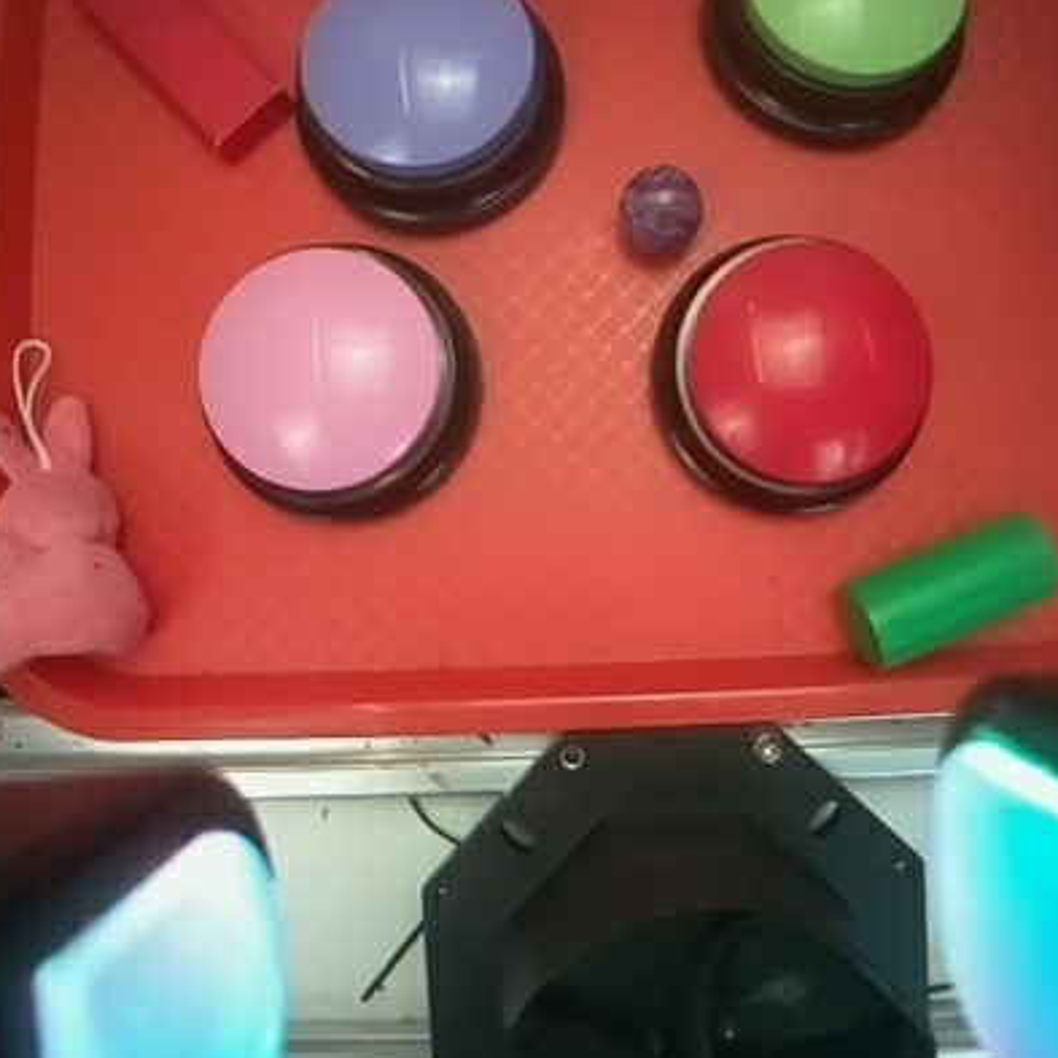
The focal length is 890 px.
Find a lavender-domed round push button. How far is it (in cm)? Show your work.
Location: (432, 74)
Edge pixels: (300, 90), (558, 90)
Apparent size = 558 - 300 = 258 px
Real size ≈ 7.8 cm
Distance = focal length × real size / apparent size = 890 × 7.8 / 258 = 26.9 cm
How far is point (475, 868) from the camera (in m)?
0.267
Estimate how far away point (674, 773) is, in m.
0.269
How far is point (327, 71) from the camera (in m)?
0.259
